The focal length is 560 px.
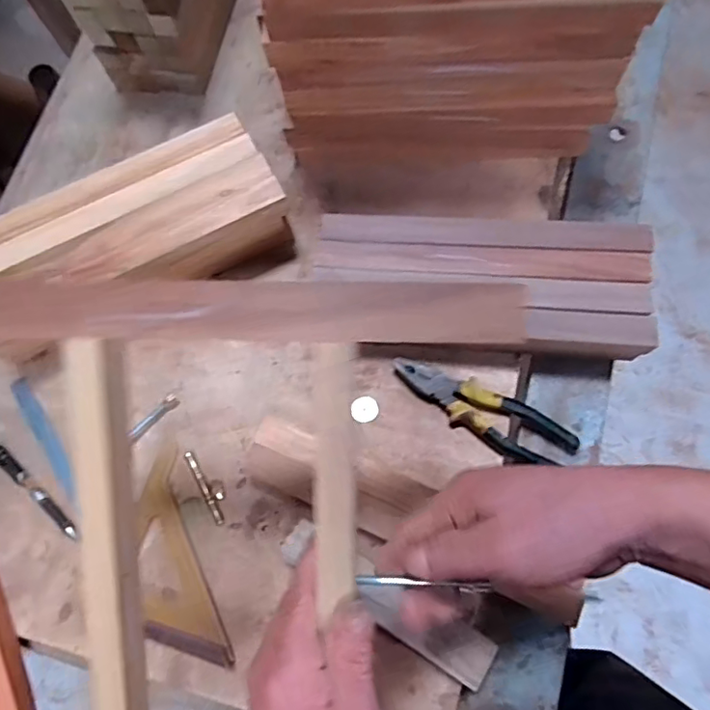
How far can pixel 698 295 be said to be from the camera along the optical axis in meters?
1.31

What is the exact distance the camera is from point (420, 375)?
56.0 cm

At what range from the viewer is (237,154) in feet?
1.88

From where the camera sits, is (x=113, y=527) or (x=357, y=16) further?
(x=357, y=16)

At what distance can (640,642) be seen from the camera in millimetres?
1132

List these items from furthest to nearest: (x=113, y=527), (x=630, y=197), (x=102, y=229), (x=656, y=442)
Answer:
1. (x=656, y=442)
2. (x=630, y=197)
3. (x=102, y=229)
4. (x=113, y=527)

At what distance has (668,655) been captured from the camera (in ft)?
3.69

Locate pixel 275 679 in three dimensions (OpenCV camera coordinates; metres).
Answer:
(-0.041, 0.167, 0.286)

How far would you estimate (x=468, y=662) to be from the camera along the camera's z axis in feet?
1.54

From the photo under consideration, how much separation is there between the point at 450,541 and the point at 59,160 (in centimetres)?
66.2

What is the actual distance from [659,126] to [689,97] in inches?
4.91

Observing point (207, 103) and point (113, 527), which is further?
point (207, 103)

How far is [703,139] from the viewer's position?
1.37m

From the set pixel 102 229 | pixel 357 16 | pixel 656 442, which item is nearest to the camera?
pixel 357 16

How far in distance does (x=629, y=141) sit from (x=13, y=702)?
0.85 meters

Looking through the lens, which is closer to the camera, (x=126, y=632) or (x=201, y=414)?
(x=126, y=632)

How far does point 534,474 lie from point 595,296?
31.8 cm

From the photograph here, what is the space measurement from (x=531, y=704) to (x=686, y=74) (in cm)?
151.4

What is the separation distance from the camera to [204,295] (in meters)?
0.30

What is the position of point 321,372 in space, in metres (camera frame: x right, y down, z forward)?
(-0.035, 0.019, 0.588)

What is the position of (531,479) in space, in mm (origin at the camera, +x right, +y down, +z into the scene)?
(87, 62, 275)

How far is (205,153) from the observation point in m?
0.57

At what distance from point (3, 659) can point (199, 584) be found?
0.593 ft
